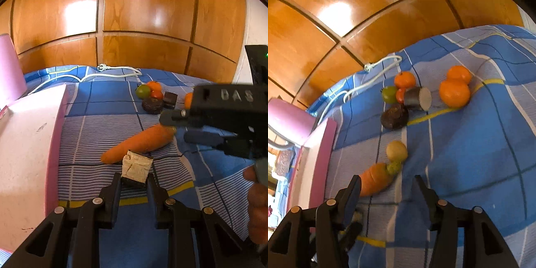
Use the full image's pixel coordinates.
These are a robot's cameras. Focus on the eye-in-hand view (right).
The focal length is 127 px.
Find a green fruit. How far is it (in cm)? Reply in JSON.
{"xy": [389, 94], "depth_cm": 20.6}
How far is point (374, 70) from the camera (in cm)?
34.2
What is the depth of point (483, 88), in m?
0.11
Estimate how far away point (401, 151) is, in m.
0.14
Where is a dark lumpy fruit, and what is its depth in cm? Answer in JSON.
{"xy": [394, 116], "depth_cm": 17.4}
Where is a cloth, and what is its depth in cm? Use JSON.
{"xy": [482, 144], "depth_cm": 9.8}
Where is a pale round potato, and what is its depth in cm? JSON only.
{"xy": [397, 151], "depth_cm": 14.3}
